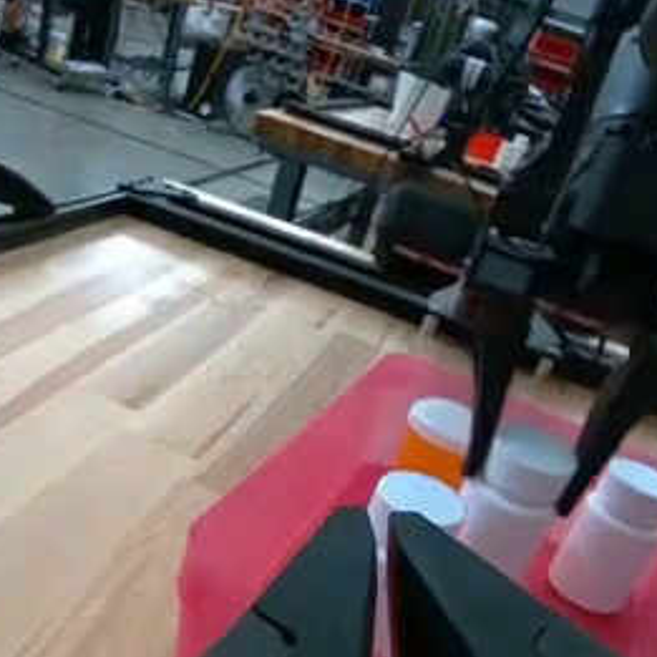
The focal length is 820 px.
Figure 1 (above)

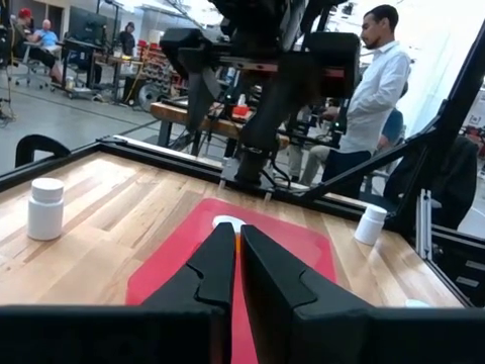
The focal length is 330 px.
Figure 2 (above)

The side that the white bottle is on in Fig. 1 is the right.
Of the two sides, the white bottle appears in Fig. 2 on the left.
